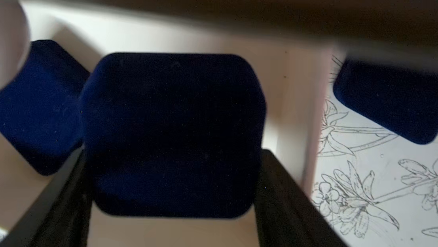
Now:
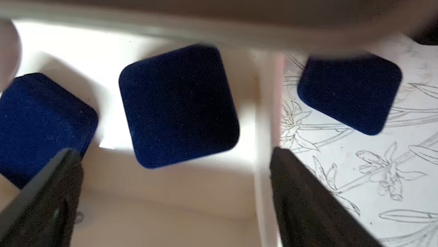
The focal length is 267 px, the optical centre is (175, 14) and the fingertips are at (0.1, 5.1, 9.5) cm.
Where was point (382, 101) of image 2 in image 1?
[436, 107]
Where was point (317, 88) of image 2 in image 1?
[356, 88]
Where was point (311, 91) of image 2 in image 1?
[349, 91]
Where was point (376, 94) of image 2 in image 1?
[429, 100]
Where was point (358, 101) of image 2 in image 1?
[405, 106]
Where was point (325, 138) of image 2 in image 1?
[363, 143]
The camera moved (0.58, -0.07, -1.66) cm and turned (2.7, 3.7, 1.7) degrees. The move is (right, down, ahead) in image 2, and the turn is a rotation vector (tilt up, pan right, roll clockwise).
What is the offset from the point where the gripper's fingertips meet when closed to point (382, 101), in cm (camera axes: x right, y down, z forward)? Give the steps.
Same point in image 1: (436, 107)
Lens distortion: small
Without the rotation = (436, 107) rotated by (-2.7, -3.7, -1.7) degrees = (411, 108)
Shift in x = 411 - 382 = 29 px
Pixels from centre = 411 - 175 = 236 px
Depth = (focal length * move right - pixels from centre * move ahead) / shift = (267 * 0.58 - 236 * (-1.66)) / 29 = (154.86 - (-391.76)) / 29 = 546.62 / 29 = 18.8 cm
Right of the camera ~ 14.6 cm
Down from the camera ~ 5.8 cm
Offset = (right, down, depth) - fingertips = (14.6, 5.8, 18.8) - (0.1, 5.1, 9.5) = (14.5, 0.7, 9.3) cm
Between the fingers? no
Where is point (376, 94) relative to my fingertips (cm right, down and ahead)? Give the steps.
Same point in image 1: (429, 100)
Lens distortion: small
Without the rotation = (429, 100) rotated by (-2.7, -3.7, -1.7) degrees = (404, 102)
Shift in x = 404 - 376 = 28 px
Pixels from centre = 404 - 175 = 229 px
Depth = (focal length * move right - pixels from centre * move ahead) / shift = (267 * 0.58 - 229 * (-1.66)) / 28 = (154.86 - (-380.14)) / 28 = 535 / 28 = 19.1 cm
Right of the camera ~ 14.4 cm
Down from the camera ~ 5.4 cm
Offset = (right, down, depth) - fingertips = (14.4, 5.4, 19.1) - (0.1, 5.1, 9.5) = (14.3, 0.3, 9.6) cm
Between the fingers? no
